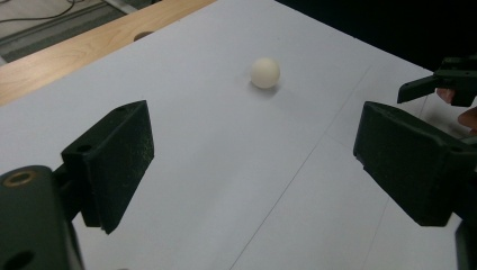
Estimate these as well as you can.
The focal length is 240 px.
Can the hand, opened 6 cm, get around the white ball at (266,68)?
yes

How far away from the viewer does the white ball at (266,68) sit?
0.307 m

